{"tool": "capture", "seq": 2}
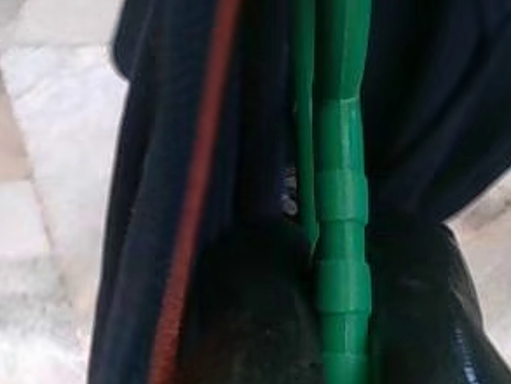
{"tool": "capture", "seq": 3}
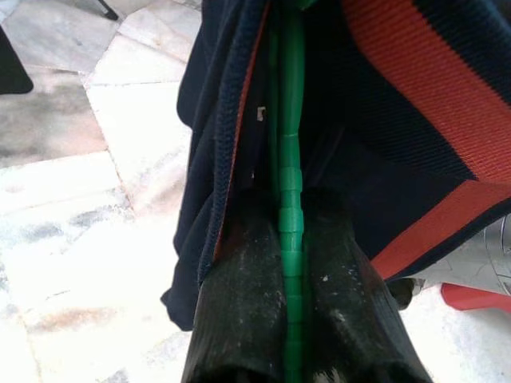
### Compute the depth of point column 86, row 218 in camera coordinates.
73.5 centimeters

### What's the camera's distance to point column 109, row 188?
77.5 centimeters

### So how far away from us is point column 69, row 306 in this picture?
65.3 centimeters

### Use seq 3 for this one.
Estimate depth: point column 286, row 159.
7.4 centimeters

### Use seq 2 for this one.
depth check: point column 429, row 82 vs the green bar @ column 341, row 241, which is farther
Point column 429, row 82

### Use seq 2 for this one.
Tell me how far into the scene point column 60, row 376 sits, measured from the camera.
75.1 centimeters

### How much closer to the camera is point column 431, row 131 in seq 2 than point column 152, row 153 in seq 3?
73.6 centimeters

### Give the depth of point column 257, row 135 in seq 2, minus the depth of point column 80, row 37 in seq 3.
-87.7 centimeters

